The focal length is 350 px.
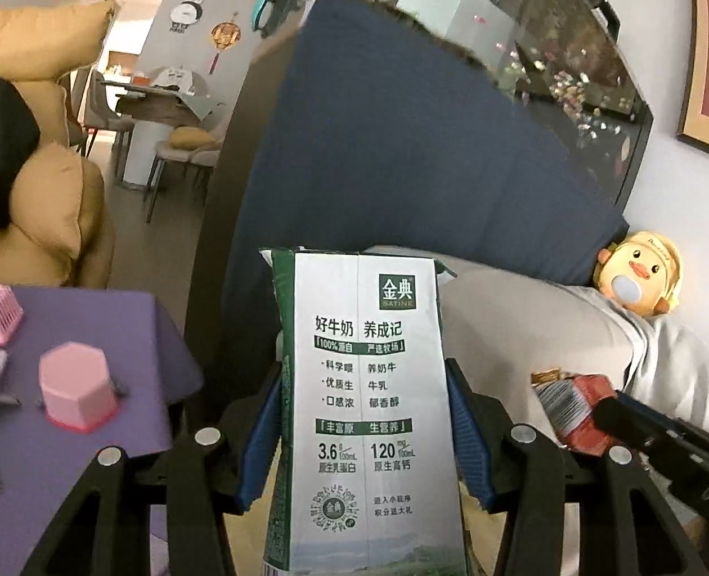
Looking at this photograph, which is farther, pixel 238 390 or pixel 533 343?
pixel 238 390

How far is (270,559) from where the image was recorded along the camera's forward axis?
0.239 feet

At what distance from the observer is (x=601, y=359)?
0.35 m

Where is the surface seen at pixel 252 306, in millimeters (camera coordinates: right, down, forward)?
(-125, 23, 411)

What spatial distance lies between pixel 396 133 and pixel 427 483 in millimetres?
372

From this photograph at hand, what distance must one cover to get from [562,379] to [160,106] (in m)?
2.71

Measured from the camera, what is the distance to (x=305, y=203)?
0.37 m

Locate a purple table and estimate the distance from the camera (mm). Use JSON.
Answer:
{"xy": [84, 433], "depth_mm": 174}

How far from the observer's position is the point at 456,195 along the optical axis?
0.45 meters

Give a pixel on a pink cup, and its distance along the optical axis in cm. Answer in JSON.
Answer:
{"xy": [76, 386], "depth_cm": 17.4}

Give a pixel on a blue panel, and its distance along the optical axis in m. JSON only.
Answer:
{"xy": [394, 152], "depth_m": 0.385}

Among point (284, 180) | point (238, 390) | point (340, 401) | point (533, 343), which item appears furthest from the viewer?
point (238, 390)

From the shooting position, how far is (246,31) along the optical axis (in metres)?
3.07

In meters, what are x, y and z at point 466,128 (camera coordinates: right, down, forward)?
(0.147, -0.211, 0.405)

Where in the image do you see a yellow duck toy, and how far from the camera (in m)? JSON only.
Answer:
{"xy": [639, 282], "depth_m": 0.652}

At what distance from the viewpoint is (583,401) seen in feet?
0.48

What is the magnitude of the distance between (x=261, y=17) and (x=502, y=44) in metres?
0.48

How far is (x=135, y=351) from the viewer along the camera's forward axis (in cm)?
26.8

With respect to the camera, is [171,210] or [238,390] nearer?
[238,390]

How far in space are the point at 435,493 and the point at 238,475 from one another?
2.22 inches

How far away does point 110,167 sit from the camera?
247.1 centimetres
